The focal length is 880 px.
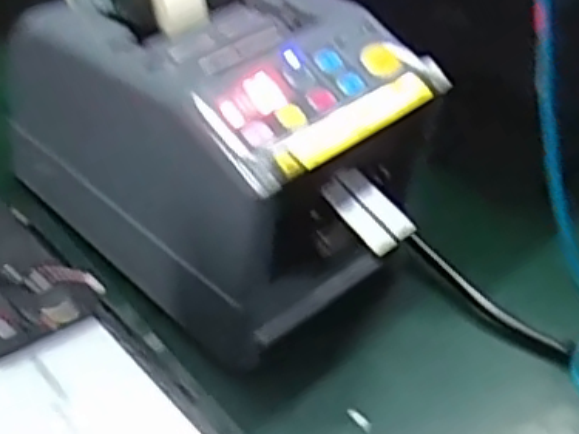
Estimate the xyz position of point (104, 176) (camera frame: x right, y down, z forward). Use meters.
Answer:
(-0.087, -0.019, 0.410)

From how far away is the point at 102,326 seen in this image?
0.850ft

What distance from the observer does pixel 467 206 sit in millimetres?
512

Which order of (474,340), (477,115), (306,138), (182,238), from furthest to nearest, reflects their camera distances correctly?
(477,115) > (474,340) > (182,238) > (306,138)

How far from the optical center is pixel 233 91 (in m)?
0.34

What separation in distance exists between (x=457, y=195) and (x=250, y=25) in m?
0.18

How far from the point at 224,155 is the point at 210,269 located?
61mm

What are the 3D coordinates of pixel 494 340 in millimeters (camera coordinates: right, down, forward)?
(96, 58, 424)

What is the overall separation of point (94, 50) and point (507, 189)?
0.843ft

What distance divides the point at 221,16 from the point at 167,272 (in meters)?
0.12

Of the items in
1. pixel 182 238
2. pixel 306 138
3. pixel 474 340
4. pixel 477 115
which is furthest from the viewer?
pixel 477 115

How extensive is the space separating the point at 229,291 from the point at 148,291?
0.231ft

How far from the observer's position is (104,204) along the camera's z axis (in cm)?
42.1

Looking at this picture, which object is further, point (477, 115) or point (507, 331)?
point (477, 115)

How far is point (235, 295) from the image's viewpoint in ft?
1.19

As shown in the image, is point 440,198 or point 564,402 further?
point 440,198

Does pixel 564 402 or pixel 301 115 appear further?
pixel 564 402

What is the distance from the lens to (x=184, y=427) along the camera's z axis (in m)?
0.24

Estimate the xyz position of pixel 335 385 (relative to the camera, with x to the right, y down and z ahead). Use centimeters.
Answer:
(2.0, 7.5, 39.7)

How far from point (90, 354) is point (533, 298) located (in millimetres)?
324

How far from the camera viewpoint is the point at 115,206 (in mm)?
412

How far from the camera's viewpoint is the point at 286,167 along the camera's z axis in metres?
0.33

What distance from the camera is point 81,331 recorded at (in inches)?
10.14
